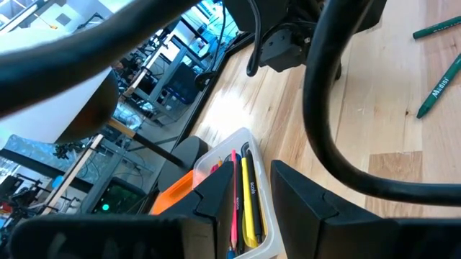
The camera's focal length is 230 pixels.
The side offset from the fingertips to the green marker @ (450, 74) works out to 21.5cm right.
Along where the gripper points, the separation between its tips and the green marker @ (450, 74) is 14.9cm.
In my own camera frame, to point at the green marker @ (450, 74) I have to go up.
